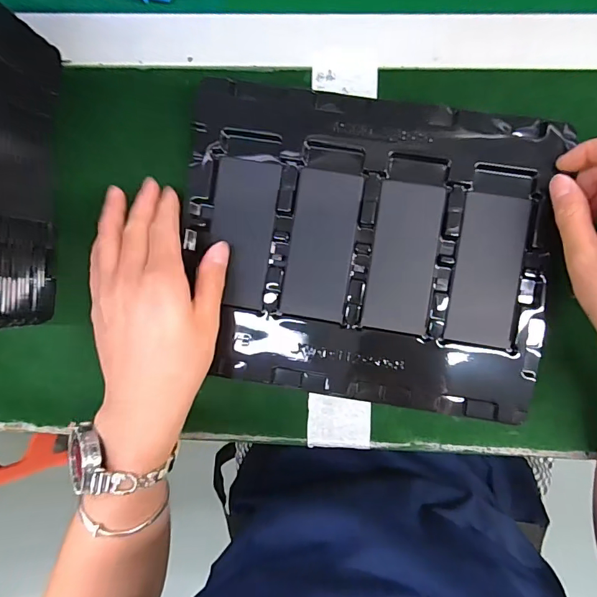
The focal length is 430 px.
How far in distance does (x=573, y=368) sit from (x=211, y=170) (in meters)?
0.312

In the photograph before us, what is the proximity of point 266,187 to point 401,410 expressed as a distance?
203 millimetres

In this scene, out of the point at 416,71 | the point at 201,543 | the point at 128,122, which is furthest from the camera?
the point at 201,543

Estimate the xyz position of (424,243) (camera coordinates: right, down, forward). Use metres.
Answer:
(0.094, -0.041, 0.305)

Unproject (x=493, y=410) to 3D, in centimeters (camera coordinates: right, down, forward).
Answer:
(14.2, 8.1, 29.2)

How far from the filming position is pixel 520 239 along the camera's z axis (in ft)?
0.950

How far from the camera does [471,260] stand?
0.297m

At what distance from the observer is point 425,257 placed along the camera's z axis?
1.001 feet

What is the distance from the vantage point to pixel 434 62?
12.64 inches

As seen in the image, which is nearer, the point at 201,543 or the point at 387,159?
the point at 387,159

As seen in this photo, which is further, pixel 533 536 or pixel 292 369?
pixel 533 536

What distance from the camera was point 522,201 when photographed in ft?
0.951

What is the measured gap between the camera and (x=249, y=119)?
32.5 cm

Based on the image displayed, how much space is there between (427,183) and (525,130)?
79 mm

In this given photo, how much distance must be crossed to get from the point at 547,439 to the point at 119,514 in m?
0.319

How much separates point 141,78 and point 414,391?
0.328 meters

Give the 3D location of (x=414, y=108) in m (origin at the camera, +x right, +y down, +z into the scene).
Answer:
(0.085, -0.137, 0.301)

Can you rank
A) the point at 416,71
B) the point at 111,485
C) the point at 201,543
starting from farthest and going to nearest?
the point at 201,543 → the point at 416,71 → the point at 111,485

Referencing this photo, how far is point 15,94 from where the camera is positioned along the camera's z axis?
325mm

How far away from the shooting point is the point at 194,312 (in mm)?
296

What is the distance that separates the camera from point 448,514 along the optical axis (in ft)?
0.992

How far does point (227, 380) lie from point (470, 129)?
262 mm

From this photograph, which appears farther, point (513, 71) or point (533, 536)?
point (533, 536)
